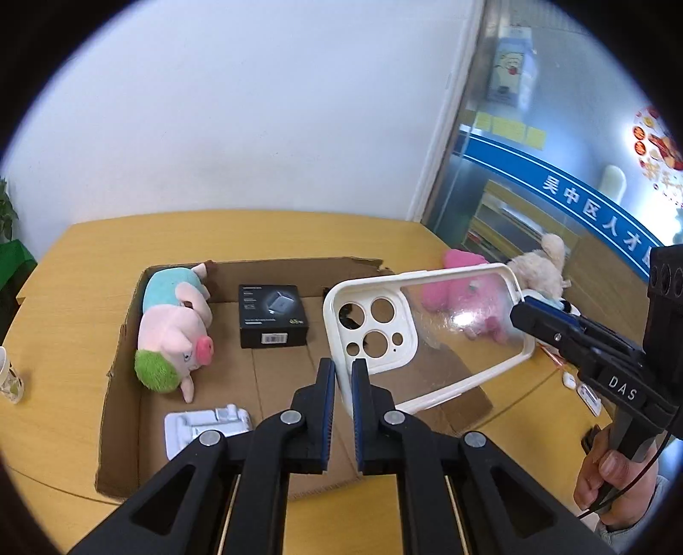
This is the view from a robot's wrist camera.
Would lifting the pink pig plush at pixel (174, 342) straight up in the picture leave it on the right side of the image?
no
Starting from the middle of the photo, should the arm slide right or left to touch the pink pig plush?
left
